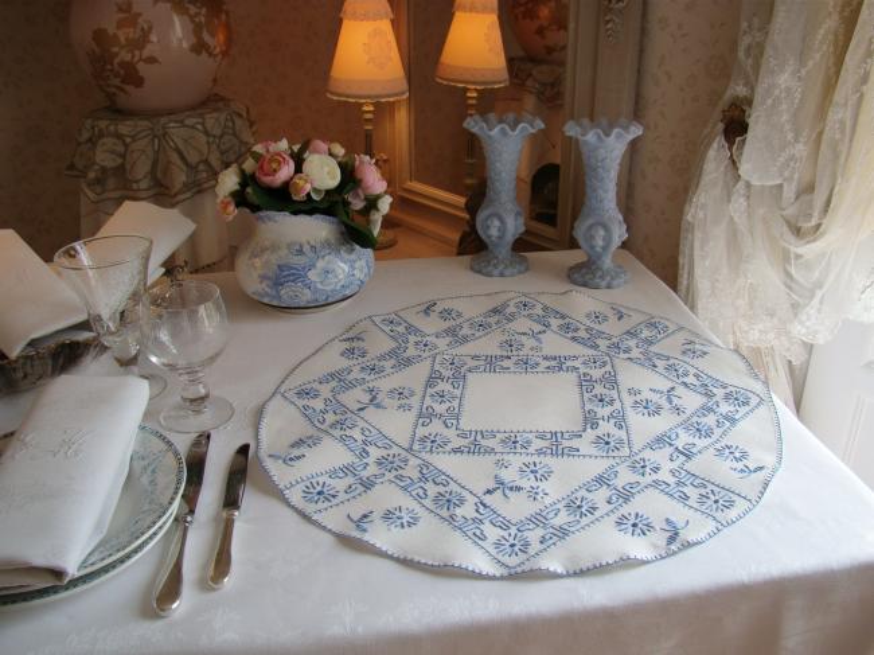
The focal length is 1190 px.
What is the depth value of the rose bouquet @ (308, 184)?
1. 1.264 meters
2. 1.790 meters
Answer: 1
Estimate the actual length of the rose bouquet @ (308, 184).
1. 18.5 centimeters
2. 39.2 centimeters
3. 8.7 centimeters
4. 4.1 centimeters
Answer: 1
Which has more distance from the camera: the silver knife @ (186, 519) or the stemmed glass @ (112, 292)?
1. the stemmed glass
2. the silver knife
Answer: 1
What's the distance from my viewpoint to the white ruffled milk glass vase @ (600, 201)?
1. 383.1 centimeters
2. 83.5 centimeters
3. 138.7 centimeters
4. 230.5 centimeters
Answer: 3
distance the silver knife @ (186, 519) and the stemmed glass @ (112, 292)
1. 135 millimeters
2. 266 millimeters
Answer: 2
